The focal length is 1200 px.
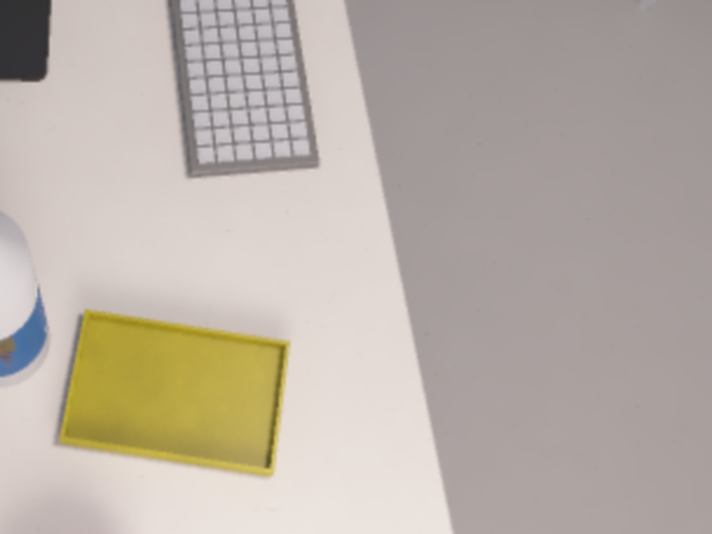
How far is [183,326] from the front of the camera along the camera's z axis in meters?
1.109

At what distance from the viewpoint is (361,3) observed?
2101 millimetres

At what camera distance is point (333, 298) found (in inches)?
45.70

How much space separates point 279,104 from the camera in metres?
1.198

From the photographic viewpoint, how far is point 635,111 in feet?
6.956

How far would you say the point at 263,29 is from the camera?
48.12 inches

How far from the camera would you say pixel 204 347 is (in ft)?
3.677

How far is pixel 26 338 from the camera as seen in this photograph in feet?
3.222

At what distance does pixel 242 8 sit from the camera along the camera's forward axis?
1227 mm
